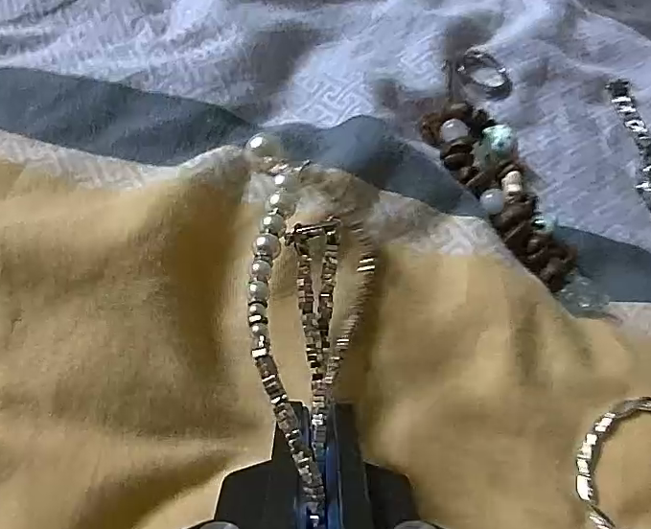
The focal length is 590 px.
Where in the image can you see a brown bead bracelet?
[494, 181]

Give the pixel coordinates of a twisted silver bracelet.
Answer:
(641,470)

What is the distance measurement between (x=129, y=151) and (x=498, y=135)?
118mm

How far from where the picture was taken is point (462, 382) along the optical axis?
0.452ft

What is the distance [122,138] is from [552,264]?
0.423ft

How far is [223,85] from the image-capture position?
0.173 m

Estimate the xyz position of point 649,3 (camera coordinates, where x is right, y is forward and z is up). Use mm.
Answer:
(226, 339, 182)

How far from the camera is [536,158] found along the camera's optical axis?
0.202 metres

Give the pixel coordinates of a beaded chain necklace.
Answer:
(302,275)

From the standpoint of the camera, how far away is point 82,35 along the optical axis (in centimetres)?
17.5

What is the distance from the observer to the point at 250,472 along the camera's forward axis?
3.91 inches

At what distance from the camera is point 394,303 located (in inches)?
5.72

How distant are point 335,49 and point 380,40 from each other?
2.1 centimetres

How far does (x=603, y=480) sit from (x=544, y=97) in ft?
0.505

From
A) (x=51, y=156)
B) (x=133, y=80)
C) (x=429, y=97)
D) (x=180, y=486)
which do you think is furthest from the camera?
(x=429, y=97)

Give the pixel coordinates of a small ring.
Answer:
(483, 73)

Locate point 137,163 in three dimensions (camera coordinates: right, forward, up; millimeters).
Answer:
(-50, 151, 27)

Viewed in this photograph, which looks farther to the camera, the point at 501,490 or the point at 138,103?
the point at 138,103

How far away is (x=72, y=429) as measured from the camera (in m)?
0.113

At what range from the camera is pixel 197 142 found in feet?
0.523

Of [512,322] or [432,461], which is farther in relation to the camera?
[512,322]
